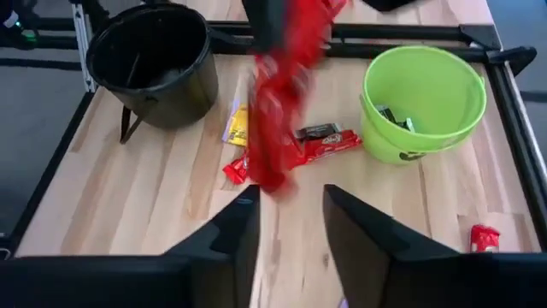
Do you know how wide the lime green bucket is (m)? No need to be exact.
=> 0.15 m
